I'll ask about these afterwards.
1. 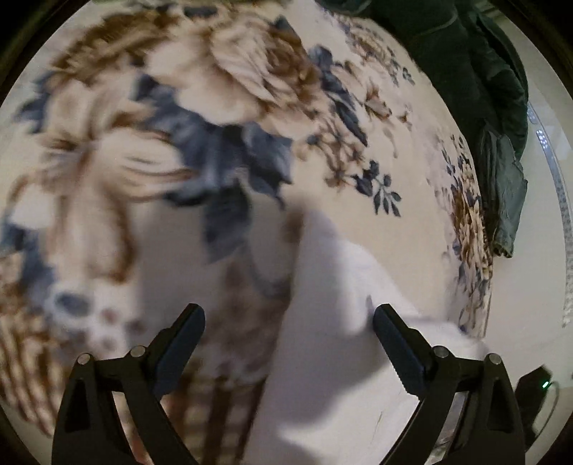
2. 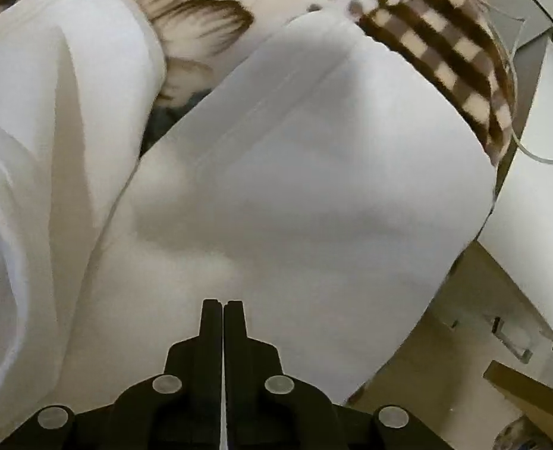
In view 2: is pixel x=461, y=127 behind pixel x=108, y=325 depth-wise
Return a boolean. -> true
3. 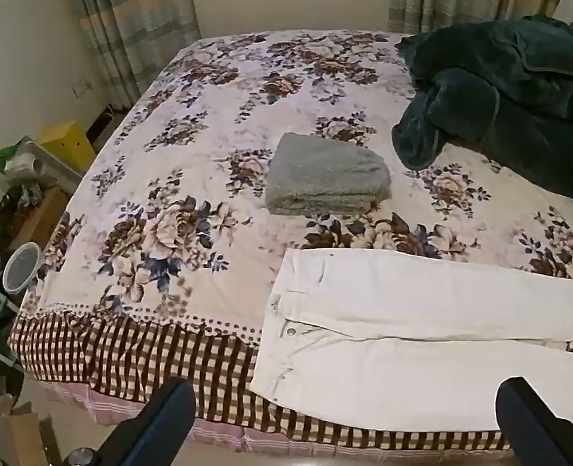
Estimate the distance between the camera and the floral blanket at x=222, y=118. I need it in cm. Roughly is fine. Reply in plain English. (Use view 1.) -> The floral blanket at x=222, y=118 appears at a camera distance of 14 cm.
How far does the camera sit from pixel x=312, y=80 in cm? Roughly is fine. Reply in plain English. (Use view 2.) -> Relative to the camera, pixel x=312, y=80 sits at a depth of 21 cm.
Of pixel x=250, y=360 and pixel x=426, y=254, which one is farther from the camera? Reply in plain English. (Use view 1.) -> Comparing pixel x=426, y=254 with pixel x=250, y=360, the object at greater depth is pixel x=426, y=254.
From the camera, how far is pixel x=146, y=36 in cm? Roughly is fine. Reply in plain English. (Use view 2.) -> From the lens, pixel x=146, y=36 is about 18 cm away.
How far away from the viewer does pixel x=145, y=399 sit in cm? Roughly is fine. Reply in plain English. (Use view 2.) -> The image puts pixel x=145, y=399 at a depth of 7 cm.
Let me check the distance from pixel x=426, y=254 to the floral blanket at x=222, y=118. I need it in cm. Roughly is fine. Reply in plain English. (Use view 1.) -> The Euclidean distance from pixel x=426, y=254 to the floral blanket at x=222, y=118 measures 27 cm.
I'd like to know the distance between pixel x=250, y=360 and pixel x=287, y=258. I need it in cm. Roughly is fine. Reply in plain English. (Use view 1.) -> The distance from pixel x=250, y=360 to pixel x=287, y=258 is 7 cm.
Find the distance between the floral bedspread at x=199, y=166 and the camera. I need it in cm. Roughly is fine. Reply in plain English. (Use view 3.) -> The floral bedspread at x=199, y=166 sits 108 cm from the camera.
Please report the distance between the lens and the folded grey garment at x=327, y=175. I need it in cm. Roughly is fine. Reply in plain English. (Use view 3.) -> The distance from the camera to the folded grey garment at x=327, y=175 is 87 cm.
